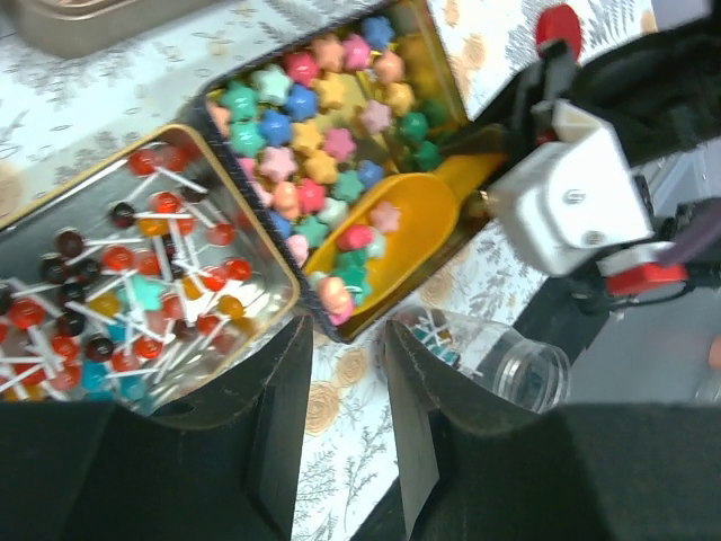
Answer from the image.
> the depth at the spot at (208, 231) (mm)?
The depth is 271mm.
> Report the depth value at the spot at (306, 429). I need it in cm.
Roughly 32.9cm.
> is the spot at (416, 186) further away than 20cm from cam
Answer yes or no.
yes
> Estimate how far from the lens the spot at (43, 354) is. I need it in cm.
I'd estimate 21.3cm.
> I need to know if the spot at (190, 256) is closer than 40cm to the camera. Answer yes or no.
yes
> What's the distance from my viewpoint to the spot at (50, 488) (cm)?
Close to 2.9cm.
